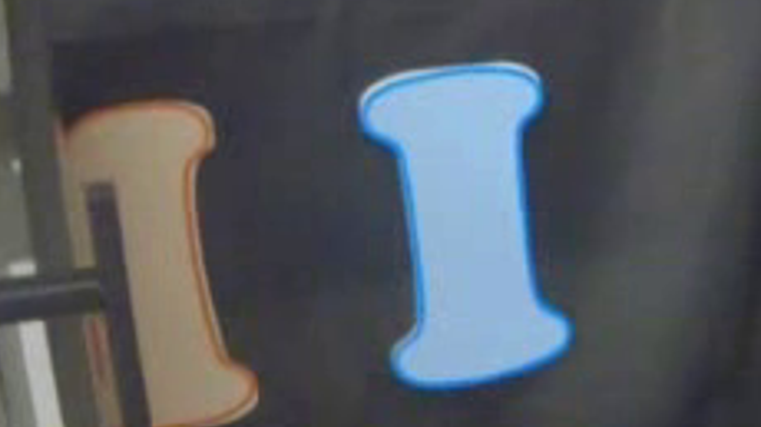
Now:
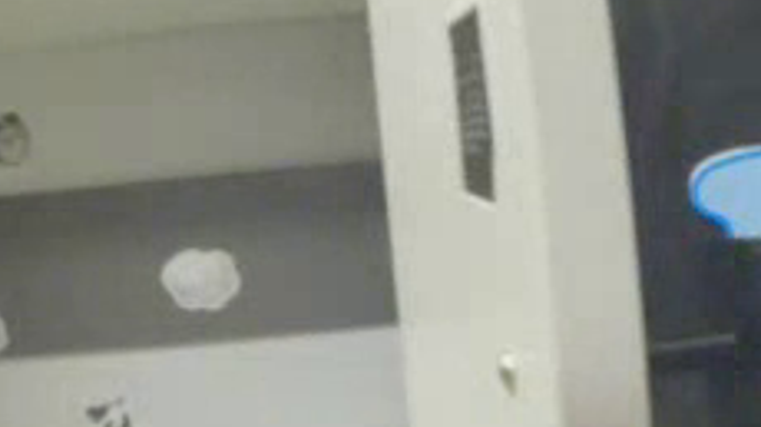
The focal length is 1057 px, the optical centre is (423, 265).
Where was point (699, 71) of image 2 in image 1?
out of view
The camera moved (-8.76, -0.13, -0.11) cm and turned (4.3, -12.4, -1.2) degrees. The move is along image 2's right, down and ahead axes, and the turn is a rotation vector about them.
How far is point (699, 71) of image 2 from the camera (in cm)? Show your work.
In image 1: out of view, so can't triangulate
Depth: about 84.9 cm
